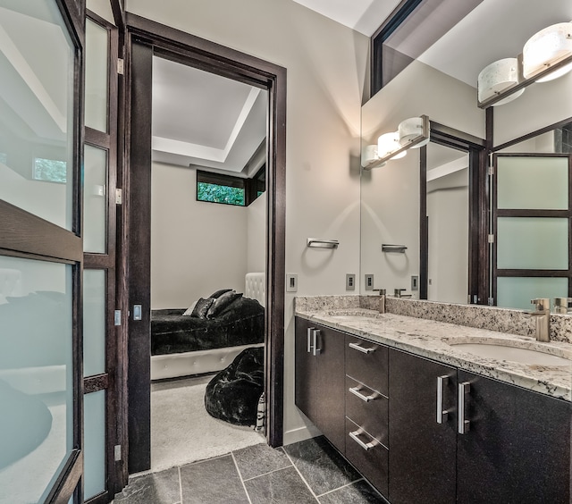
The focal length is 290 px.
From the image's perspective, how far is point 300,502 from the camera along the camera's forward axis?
142 cm

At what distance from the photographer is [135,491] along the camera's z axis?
4.93ft

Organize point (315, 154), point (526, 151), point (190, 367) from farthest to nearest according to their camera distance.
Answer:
point (190, 367) → point (315, 154) → point (526, 151)

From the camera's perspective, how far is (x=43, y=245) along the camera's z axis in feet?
2.15

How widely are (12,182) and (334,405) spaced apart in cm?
160

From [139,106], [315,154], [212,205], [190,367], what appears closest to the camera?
[139,106]

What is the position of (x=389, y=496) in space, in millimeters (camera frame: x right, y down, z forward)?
(420, 996, 1168)

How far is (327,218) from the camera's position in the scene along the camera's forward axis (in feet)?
7.02

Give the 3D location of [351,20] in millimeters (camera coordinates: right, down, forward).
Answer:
(506, -1787, 2209)

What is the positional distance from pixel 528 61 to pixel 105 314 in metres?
2.34

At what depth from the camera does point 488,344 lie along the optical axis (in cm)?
126

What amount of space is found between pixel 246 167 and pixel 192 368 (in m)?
3.37

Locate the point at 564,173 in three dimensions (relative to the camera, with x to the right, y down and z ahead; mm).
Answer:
(1177, -331, 1212)

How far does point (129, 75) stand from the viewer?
62.0 inches

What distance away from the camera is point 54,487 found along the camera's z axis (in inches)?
27.8

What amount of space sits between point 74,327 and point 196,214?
420 centimetres

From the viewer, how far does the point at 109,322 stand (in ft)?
4.81

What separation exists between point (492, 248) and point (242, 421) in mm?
1995

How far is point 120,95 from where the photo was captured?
5.04 ft

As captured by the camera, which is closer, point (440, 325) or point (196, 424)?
point (440, 325)

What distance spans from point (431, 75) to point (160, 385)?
3.48 m

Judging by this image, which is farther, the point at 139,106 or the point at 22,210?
the point at 139,106
